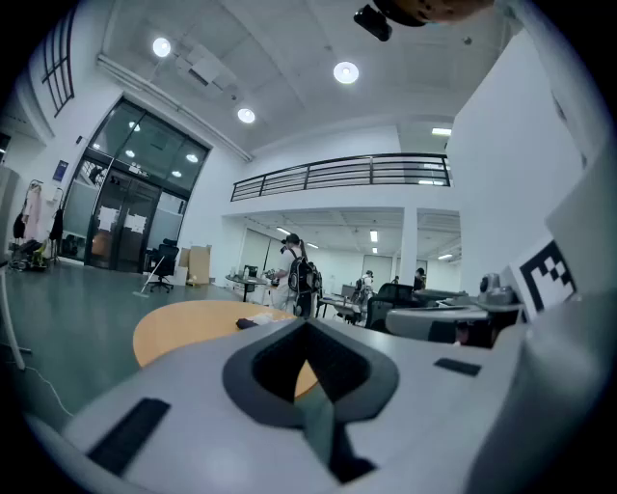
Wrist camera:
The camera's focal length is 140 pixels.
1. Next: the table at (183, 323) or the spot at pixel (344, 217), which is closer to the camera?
The table at (183, 323).
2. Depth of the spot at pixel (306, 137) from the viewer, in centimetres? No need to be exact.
377 centimetres.
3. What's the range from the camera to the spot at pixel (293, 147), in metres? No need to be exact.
3.94 metres.
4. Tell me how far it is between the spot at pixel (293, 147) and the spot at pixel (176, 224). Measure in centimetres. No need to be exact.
414 centimetres.
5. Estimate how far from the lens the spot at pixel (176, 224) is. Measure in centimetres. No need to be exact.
331 centimetres.
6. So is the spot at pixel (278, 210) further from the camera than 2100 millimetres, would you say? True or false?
True.
